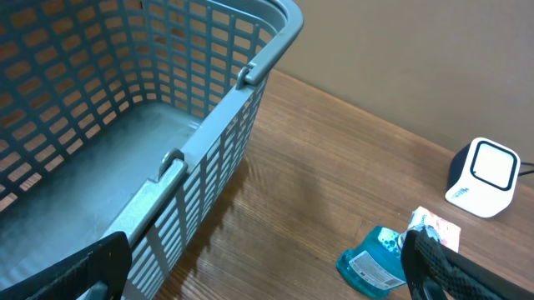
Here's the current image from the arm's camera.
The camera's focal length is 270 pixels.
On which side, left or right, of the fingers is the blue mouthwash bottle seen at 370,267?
right
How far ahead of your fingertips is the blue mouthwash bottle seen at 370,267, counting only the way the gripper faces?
~17.3 cm
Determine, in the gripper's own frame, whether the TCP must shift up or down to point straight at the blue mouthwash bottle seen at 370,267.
down
